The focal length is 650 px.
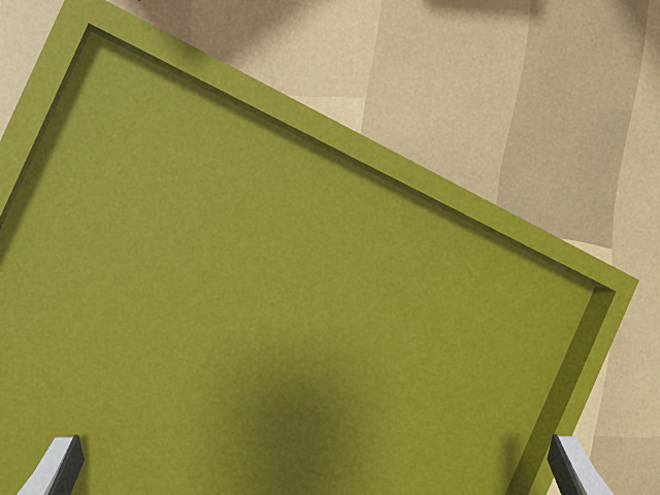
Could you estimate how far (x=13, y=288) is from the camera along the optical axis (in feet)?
0.454

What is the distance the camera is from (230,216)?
0.150 metres

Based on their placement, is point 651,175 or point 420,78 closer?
point 420,78

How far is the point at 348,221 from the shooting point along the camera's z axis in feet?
0.521

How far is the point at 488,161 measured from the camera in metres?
0.172

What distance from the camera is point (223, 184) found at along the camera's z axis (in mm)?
149

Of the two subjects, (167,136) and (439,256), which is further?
(439,256)

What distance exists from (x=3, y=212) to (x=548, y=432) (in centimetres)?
14.4

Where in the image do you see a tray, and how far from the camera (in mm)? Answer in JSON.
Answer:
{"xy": [267, 292], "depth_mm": 155}

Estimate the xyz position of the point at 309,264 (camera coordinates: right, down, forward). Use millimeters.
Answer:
(-5, 4, 157)

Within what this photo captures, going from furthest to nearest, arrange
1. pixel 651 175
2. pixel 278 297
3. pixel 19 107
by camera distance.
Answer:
pixel 651 175
pixel 278 297
pixel 19 107

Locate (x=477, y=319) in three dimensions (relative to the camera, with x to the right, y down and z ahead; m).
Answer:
(0.039, 0.019, 0.172)

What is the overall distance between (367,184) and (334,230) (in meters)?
0.014

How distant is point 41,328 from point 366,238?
77 mm

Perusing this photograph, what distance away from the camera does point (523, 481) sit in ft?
0.580

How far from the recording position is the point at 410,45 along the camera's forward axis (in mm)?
162

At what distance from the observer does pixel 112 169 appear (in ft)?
0.465
